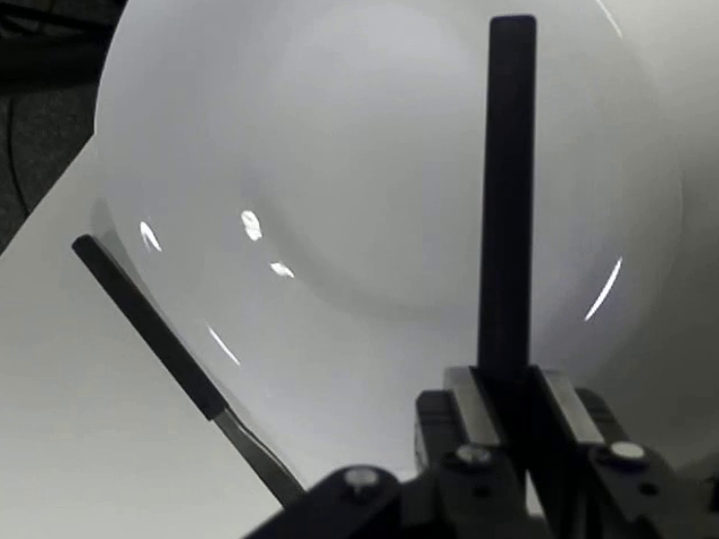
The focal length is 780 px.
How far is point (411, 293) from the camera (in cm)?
31.7
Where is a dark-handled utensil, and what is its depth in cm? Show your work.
Location: (510, 198)
Edges: (503, 378), (511, 15)
Apparent span = sqrt((511 - 503)^2 + (378 - 15)^2) = 363 px
Physical span: about 7.7 cm
Distance = focal length * physical span / apparent span = 780 * 7.7 / 363 = 16.5 cm
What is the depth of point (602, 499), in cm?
11.7
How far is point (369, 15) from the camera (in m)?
0.284
